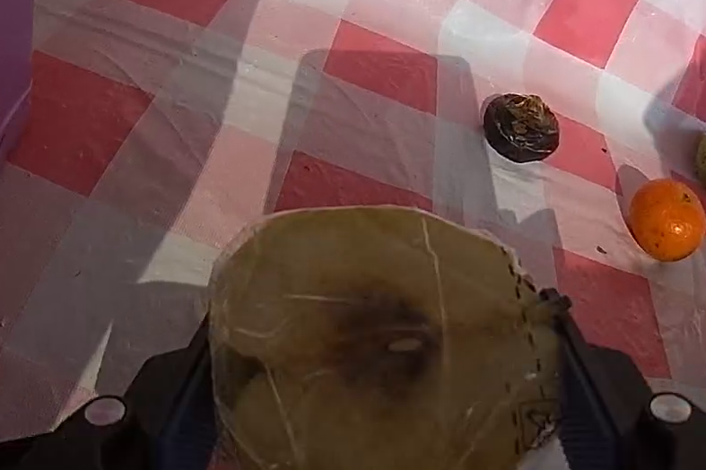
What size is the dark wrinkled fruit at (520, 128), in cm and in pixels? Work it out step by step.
True size ≈ 3.3 cm
Edges: (517, 94), (524, 162)
Size in the image = √((524 - 517)² + (162 - 94)²) = 68 px
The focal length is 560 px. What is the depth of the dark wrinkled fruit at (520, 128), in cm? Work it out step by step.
Distance = focal length × true size / size in the image = 560 × 3.3 / 68 = 27.2 cm
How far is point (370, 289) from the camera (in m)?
0.10
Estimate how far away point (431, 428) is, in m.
0.09
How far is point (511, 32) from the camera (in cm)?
33.4
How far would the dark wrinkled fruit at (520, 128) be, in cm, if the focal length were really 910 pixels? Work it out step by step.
Distance = focal length × true size / size in the image = 910 × 3.3 / 68 = 44.2 cm
